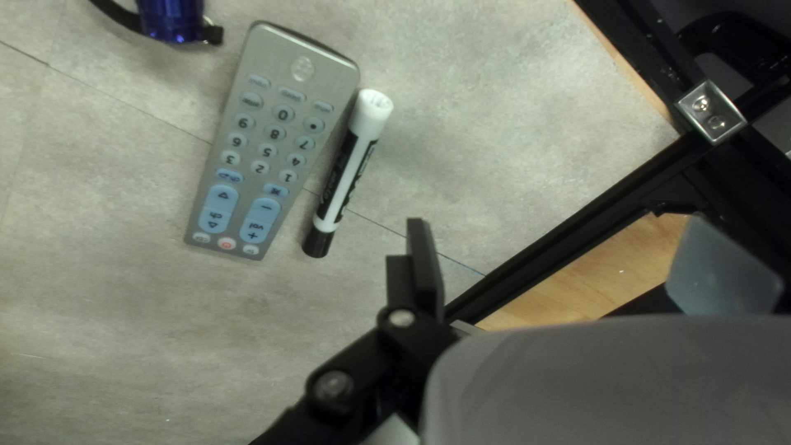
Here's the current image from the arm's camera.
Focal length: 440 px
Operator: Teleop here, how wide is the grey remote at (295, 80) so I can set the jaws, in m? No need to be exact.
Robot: Something like 0.05 meters.
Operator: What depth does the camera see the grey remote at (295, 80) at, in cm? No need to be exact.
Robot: 19 centimeters.
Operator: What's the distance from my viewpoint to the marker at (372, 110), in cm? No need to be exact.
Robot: Maybe 22 centimeters.
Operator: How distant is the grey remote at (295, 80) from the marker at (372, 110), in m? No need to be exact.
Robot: Around 0.04 meters.
